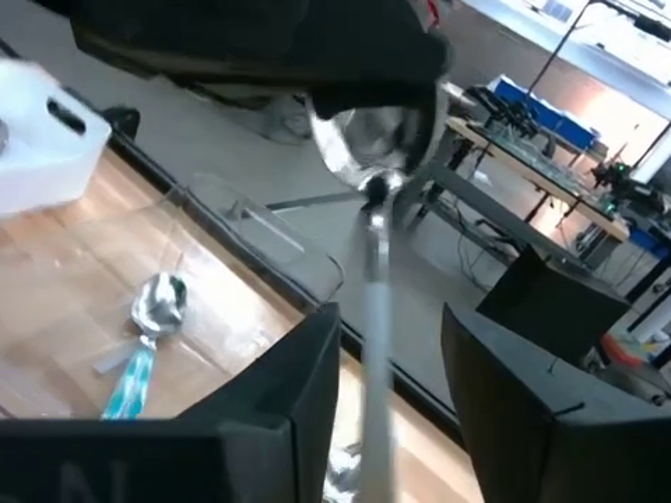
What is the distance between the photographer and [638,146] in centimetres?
410.5

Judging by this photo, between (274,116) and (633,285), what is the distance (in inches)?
114.17

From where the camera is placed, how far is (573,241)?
9.169ft

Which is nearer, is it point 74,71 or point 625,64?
point 74,71

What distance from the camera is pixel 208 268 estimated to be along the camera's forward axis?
0.494 meters

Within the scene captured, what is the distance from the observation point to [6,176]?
1.283 ft

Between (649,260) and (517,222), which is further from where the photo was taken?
(649,260)

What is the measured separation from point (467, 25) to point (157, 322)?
18.611ft

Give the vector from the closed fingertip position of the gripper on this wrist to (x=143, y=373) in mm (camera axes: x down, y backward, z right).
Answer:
(71, -229, -156)

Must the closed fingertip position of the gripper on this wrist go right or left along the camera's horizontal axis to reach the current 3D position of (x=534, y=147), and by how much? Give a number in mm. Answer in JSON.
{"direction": "right", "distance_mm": 1366}

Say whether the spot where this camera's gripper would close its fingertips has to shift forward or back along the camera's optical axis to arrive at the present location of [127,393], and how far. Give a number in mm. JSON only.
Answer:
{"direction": "forward", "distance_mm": 211}

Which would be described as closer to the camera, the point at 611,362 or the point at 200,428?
the point at 200,428

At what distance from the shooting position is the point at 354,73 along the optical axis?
110mm

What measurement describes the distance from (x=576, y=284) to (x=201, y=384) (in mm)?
2261

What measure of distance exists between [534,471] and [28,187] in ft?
1.555

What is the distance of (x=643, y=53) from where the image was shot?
3932 millimetres

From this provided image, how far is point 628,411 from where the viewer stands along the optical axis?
0.193ft

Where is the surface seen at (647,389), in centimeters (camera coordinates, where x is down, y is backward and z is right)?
(88.6, -280.7, 200.8)

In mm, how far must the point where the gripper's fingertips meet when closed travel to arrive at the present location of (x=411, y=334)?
2167

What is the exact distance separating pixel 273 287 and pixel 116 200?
19.8cm

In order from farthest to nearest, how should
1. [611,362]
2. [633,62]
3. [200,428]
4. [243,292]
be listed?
[633,62] → [611,362] → [243,292] → [200,428]

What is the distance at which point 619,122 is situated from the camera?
4134 millimetres

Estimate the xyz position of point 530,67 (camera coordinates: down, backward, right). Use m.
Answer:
(-2.012, -4.829, 2.134)

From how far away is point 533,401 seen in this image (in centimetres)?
6.5

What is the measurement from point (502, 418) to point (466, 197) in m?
2.902

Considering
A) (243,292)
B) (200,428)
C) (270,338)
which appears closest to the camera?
(200,428)

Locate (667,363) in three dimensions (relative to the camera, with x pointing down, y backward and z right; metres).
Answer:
(0.787, -3.040, 2.318)
